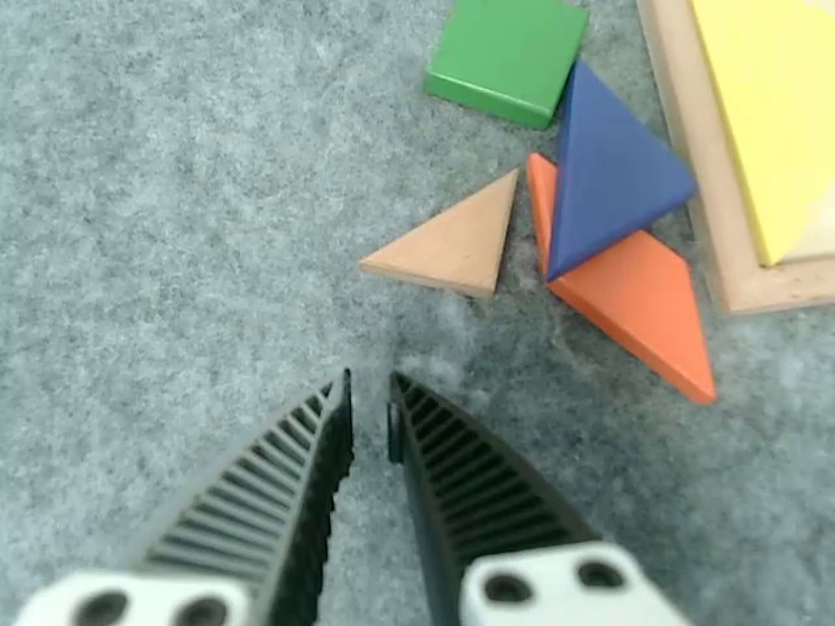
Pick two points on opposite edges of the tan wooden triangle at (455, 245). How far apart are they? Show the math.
True size ≈ 2.4 cm
Opposite edges: (437, 214), (485, 296)
Apparent size = √((485 - 437)² + (296 - 214)²) = 95 px
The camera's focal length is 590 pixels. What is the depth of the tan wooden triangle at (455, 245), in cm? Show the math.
Distance = focal length · true size / apparent size = 590 · 2.4 / 95 = 14.9 cm
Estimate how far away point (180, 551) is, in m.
0.082
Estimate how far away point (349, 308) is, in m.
0.157
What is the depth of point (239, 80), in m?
0.173
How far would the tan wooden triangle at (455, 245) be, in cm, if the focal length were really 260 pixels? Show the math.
Distance = focal length · true size / apparent size = 260 · 2.4 / 95 = 6.6 cm
